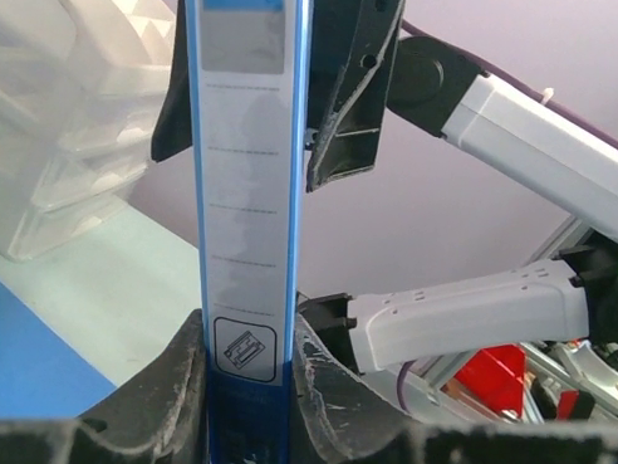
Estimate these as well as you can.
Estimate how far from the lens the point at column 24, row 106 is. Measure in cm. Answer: About 47.4 cm
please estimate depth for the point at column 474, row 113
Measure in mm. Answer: About 406 mm
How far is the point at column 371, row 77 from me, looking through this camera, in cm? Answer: About 30.7 cm
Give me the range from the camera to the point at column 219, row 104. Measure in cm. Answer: About 8.7 cm
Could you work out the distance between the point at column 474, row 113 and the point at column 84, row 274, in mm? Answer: About 421 mm
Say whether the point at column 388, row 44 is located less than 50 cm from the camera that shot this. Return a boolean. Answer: True
